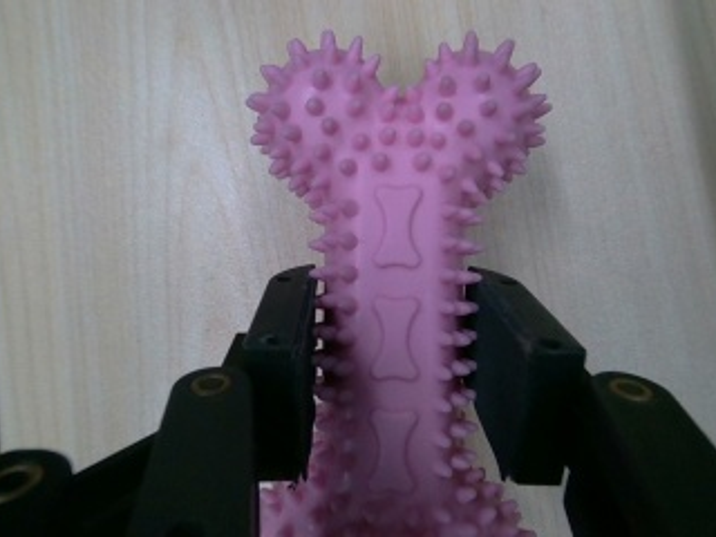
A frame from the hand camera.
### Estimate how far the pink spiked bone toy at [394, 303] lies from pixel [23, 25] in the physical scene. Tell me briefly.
Best guess: 15.2 centimetres.

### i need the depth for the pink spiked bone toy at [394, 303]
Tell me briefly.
About 7.5 centimetres from the camera.

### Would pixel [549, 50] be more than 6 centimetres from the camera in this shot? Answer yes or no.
yes

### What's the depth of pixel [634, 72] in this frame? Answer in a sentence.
It's 13.0 centimetres away.

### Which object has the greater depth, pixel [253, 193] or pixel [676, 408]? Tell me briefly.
Farther: pixel [253, 193]

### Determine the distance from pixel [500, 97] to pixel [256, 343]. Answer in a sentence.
It's about 5.3 centimetres.

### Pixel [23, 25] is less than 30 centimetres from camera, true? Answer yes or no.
yes

